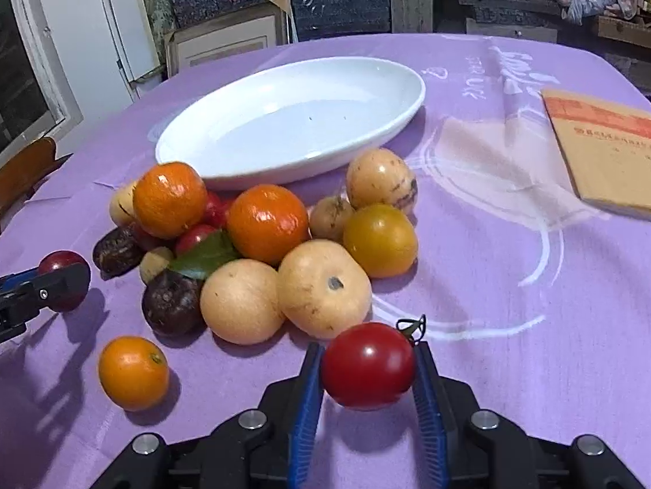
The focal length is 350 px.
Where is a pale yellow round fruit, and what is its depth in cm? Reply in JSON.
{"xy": [239, 300], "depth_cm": 15.5}
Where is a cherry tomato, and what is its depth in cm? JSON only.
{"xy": [367, 366], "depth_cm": 10.5}
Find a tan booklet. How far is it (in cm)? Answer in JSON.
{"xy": [624, 160], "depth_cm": 23.3}
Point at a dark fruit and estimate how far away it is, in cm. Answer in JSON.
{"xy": [72, 256], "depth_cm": 16.8}
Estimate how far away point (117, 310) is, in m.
0.197
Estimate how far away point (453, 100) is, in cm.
33.6
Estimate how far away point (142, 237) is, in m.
0.210
